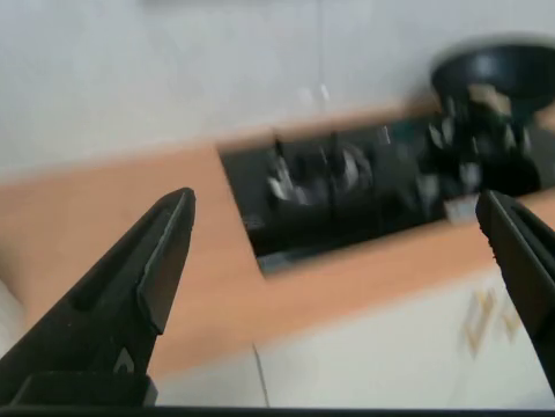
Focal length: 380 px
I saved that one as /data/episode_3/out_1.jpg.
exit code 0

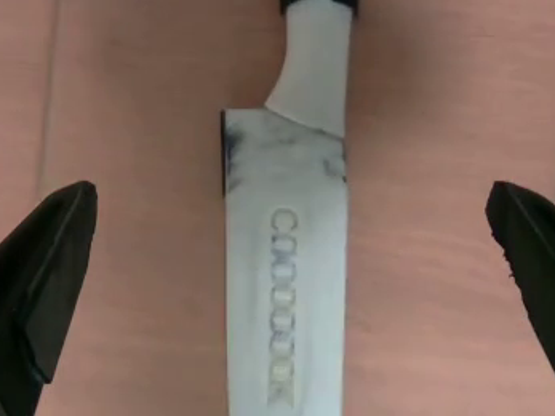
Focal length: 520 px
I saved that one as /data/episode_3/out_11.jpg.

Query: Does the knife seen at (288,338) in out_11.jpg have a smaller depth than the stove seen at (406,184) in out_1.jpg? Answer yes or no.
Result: Yes.
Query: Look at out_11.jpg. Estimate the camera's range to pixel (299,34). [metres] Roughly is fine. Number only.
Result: 0.19
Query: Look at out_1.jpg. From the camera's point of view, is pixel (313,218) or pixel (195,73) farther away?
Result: pixel (195,73)
